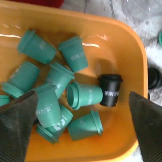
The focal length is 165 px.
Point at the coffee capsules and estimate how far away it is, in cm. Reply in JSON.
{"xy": [84, 95], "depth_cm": 20.6}
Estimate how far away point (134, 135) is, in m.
0.194
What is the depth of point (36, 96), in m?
0.144
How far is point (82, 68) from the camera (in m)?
0.219
